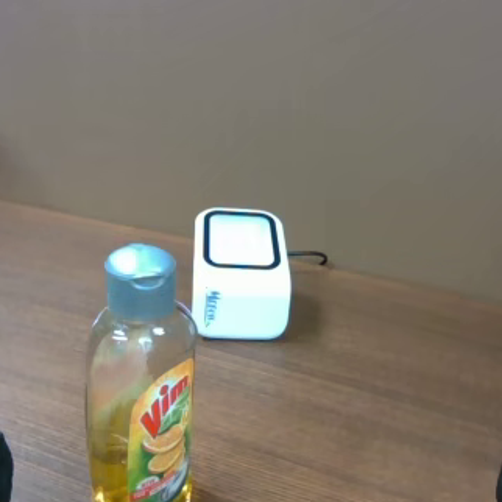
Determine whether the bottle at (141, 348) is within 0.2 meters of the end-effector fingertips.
yes
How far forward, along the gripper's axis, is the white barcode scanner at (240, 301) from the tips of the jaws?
~334 millimeters
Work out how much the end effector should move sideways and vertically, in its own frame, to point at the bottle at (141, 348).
52 millimeters to the left; 52 millimeters down
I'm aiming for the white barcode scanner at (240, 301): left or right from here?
left
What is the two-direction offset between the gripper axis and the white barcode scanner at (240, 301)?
15 millimeters to the left; 136 millimeters down
